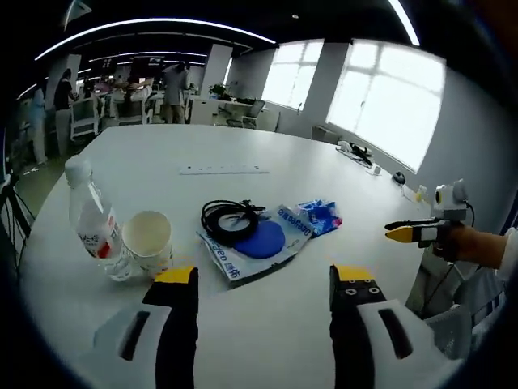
[request] What would you say the width of the blue disc at [261, 241] is? Give it in inches. Round it. Tell me briefly.
[reply] My estimate is 2 inches.
